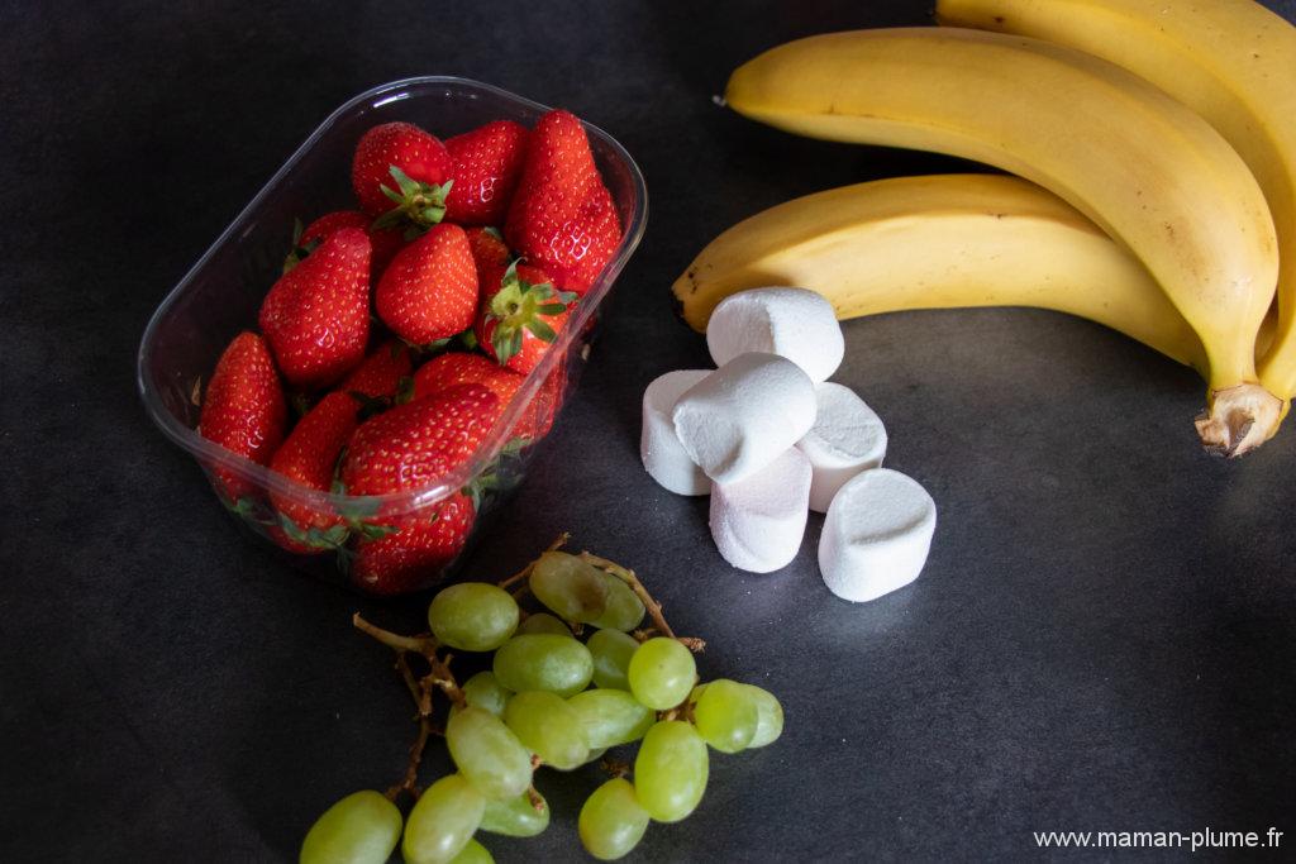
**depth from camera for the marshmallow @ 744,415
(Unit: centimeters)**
52.2

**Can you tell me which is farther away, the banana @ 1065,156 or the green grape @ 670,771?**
banana

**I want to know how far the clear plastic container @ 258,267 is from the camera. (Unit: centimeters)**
56.2

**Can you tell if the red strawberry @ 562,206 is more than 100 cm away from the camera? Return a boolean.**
false

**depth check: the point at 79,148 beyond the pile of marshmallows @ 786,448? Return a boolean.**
true

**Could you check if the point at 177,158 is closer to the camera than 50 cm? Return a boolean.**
false

